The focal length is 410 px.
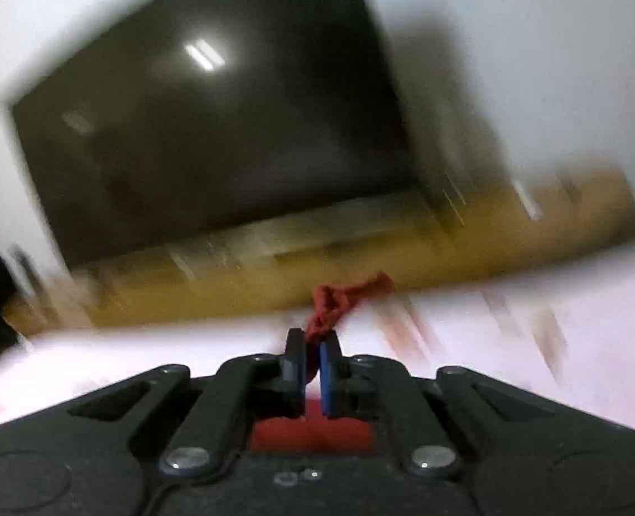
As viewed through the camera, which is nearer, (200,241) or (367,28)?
(367,28)

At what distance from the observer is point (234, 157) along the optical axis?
890 mm

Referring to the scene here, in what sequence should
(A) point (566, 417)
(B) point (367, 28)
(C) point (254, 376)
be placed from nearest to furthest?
(A) point (566, 417) < (C) point (254, 376) < (B) point (367, 28)

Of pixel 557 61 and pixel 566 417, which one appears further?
pixel 557 61

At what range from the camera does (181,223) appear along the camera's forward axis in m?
1.01

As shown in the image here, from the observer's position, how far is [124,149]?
94.8cm

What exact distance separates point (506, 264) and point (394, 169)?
301 millimetres

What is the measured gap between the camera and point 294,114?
0.81 meters

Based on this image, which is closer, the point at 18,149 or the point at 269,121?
the point at 269,121

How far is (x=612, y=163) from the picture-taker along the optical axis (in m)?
0.87

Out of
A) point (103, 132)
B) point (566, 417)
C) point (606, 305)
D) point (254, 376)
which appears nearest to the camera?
point (566, 417)

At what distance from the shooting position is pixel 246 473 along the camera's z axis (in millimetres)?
54

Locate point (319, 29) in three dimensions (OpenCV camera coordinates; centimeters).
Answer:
(0.5, -44.4, 72.2)

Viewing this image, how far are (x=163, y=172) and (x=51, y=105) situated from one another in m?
0.44

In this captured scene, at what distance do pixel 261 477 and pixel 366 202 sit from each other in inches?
32.84

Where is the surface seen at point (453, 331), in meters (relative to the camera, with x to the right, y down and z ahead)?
(0.144, 0.079, 0.420)

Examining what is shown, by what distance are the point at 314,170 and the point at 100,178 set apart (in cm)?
60.7

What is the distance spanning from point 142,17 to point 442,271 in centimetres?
85.3

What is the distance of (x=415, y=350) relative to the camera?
16.24 inches

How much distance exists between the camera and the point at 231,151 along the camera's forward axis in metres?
0.89

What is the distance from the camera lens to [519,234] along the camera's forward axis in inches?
28.73

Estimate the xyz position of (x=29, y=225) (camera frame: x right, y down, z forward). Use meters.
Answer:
(-1.292, -0.131, 1.531)

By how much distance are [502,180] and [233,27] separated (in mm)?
748
